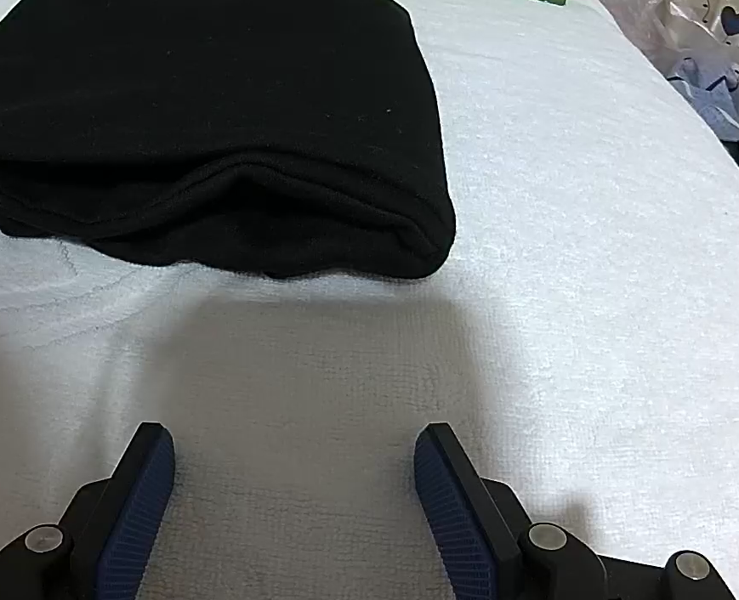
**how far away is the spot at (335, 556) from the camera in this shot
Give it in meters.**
0.104 meters

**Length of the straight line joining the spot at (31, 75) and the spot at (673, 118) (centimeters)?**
33.4 centimeters

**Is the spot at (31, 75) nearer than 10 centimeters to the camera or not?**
Nope

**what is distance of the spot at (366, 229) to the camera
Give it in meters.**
0.148 meters

